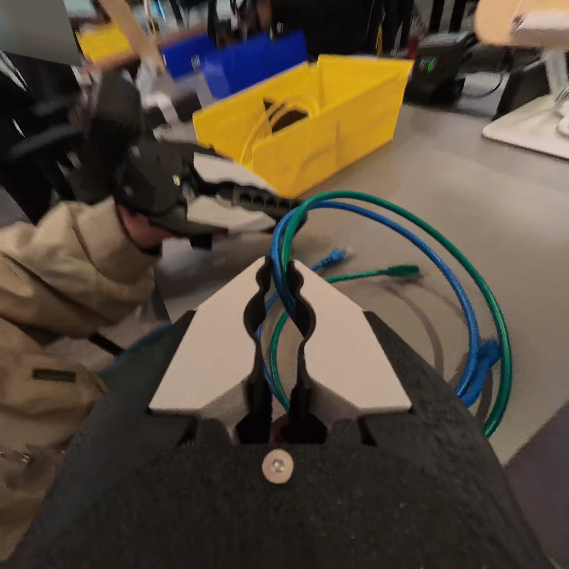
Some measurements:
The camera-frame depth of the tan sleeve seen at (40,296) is 28 centimetres.
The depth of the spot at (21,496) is 20 centimetres.
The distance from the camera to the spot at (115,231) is 27 centimetres.
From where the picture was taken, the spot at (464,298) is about 21 centimetres away.
